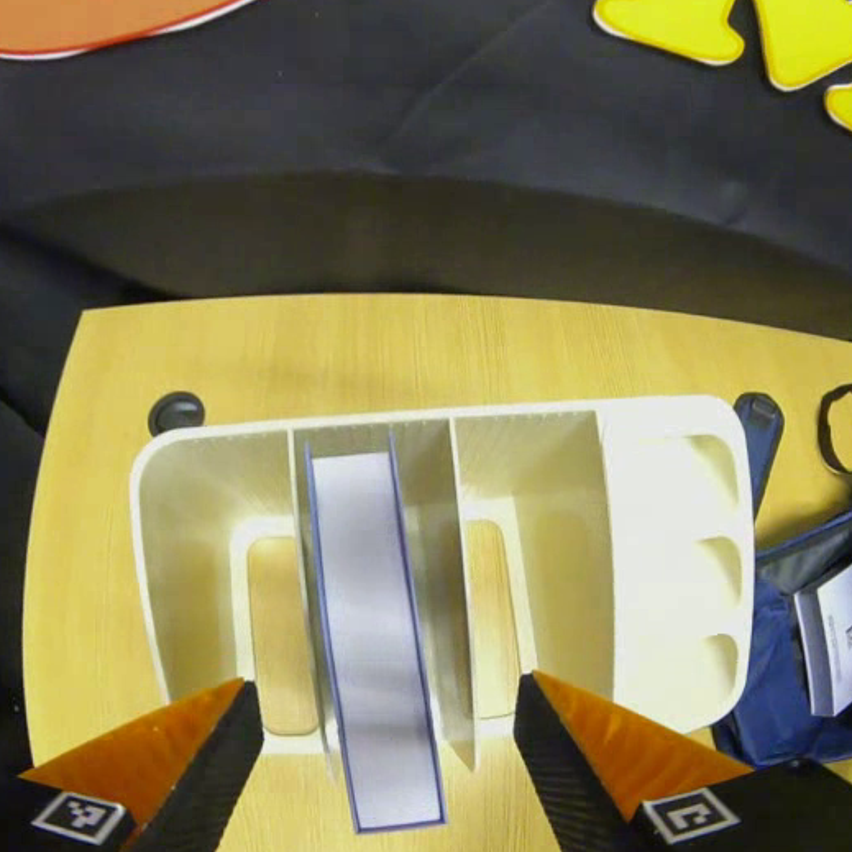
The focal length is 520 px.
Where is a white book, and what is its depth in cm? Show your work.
Pixel: (355, 499)
Opposite edges: (323, 648), (418, 634)
Size in pixels = sqrt((418 - 323)^2 + (648 - 634)^2) = 96 px
True size ≈ 3.1 cm
Distance = focal length * true size / size in pixels = 520 * 3.1 / 96 = 16.8 cm
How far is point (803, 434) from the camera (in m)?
0.465
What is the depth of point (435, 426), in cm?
24.8
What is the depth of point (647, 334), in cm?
49.2
